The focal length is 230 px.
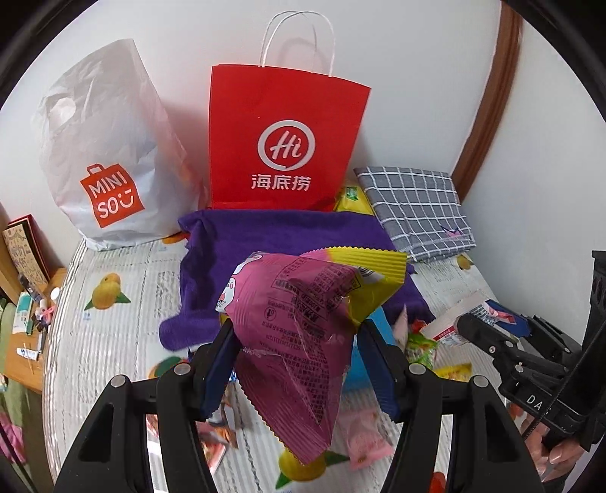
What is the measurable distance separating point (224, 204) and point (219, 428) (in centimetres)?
32.4

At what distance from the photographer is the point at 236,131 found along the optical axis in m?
0.275

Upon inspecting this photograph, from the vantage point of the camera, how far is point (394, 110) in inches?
15.54

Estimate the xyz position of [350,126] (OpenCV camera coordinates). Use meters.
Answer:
(0.079, -0.209, 0.307)

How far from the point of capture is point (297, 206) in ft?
1.322

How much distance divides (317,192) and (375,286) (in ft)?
1.044

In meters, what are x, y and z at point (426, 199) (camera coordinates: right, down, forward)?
(0.316, -0.160, 0.503)

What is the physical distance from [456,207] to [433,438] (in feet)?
2.231

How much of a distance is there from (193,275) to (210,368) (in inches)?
8.77

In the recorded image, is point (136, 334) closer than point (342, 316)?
No

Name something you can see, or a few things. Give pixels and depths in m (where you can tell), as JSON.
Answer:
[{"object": "white plastic shopping bag", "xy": [106, 152]}, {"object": "red paper bag", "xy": [284, 140], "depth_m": 0.302}]

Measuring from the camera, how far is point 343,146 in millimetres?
332

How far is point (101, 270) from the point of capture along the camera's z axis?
27.8 cm

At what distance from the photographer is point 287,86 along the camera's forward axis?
0.787 ft

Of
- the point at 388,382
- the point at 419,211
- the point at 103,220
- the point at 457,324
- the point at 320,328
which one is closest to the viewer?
the point at 388,382

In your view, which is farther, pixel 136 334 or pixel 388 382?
pixel 136 334

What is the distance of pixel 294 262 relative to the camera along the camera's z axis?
0.340ft

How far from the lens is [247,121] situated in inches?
10.47
